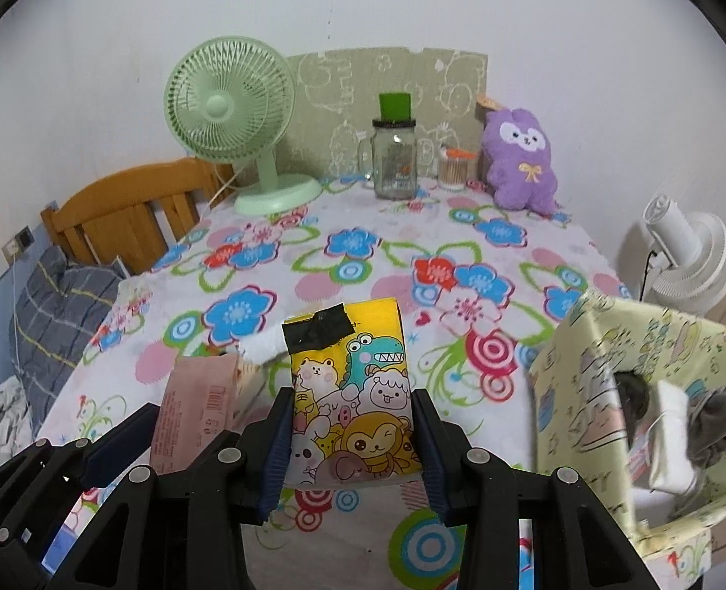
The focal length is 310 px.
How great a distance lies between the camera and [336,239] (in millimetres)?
415

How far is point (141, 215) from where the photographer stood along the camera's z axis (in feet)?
2.29

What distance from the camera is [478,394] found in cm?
22.2

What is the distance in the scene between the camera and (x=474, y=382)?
0.23 meters

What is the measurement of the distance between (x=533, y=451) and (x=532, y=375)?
2.34 inches

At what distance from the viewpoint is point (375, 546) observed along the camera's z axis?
0.460 ft

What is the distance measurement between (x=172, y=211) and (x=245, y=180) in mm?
232

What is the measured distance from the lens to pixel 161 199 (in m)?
0.66

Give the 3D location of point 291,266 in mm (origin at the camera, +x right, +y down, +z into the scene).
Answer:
(-87, -35, 372)

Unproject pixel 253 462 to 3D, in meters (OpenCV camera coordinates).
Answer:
(-0.029, 0.044, 0.070)

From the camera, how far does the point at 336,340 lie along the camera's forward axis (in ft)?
0.39

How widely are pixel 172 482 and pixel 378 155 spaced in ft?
1.64

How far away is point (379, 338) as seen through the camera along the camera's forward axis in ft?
0.38

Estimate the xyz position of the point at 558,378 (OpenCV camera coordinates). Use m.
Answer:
(0.127, 0.051, 0.165)

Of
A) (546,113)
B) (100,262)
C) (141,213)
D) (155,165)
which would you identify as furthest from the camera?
(100,262)

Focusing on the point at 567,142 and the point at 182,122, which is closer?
the point at 182,122

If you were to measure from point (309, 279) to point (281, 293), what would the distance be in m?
0.04

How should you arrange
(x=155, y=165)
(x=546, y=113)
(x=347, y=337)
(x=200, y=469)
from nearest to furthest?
1. (x=200, y=469)
2. (x=347, y=337)
3. (x=546, y=113)
4. (x=155, y=165)

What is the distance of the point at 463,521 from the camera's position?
5.9cm

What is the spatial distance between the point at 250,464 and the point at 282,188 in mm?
546

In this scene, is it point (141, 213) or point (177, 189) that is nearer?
point (177, 189)

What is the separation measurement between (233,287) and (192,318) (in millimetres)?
63

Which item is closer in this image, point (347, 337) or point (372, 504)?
point (347, 337)
